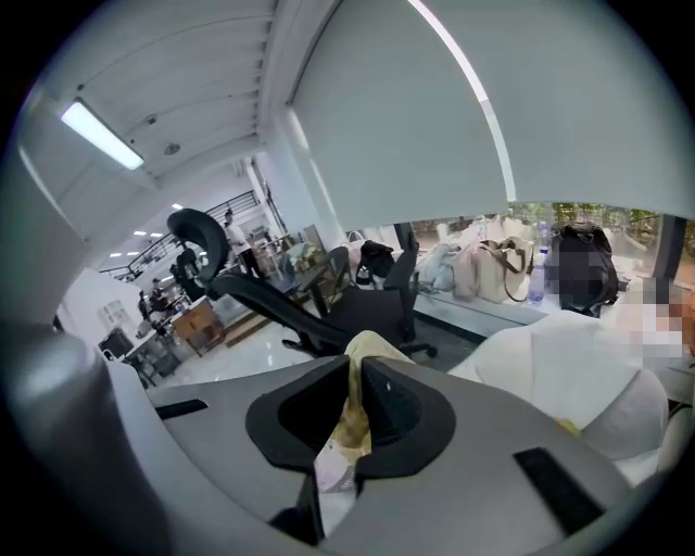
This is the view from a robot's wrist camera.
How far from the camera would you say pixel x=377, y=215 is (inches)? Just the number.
53
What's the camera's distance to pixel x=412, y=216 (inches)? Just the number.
41
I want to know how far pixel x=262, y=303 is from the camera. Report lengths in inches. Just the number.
10
